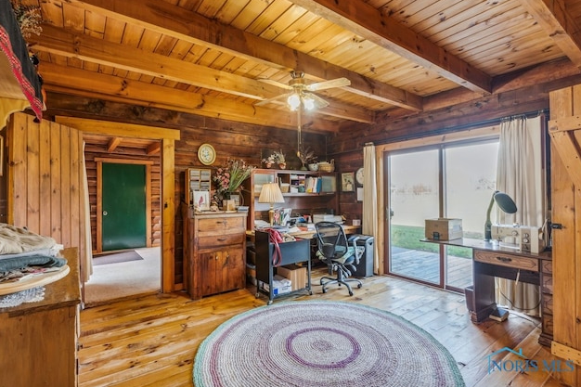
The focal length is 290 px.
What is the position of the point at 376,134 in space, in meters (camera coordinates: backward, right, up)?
(-4.64, 1.37, 0.94)

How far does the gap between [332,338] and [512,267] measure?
5.91 ft

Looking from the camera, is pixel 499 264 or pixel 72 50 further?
pixel 499 264

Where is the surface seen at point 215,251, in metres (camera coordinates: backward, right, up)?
(-3.69, -0.95, -0.74)

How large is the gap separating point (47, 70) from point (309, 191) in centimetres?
353

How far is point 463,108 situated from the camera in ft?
11.8

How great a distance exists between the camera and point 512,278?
9.60 ft

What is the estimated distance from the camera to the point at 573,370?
6.51 ft

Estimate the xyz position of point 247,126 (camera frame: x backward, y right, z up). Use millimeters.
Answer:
(-4465, -663, 1025)

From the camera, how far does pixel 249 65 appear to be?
9.62 ft

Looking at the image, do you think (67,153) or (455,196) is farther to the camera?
(455,196)

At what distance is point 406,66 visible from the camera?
2.94 meters

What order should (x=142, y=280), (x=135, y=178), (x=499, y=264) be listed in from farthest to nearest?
(x=135, y=178) > (x=142, y=280) > (x=499, y=264)

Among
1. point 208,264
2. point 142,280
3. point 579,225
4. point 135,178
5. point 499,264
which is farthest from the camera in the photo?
point 135,178

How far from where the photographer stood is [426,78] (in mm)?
3257

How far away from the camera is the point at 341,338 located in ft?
8.40

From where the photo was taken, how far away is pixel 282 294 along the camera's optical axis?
352 cm

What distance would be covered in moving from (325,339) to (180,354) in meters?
1.21

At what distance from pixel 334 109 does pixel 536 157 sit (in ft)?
7.51

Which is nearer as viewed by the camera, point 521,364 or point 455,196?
point 521,364

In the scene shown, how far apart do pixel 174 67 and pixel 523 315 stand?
434 cm

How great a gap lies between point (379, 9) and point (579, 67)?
2.04 m

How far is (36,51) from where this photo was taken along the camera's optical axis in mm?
2419
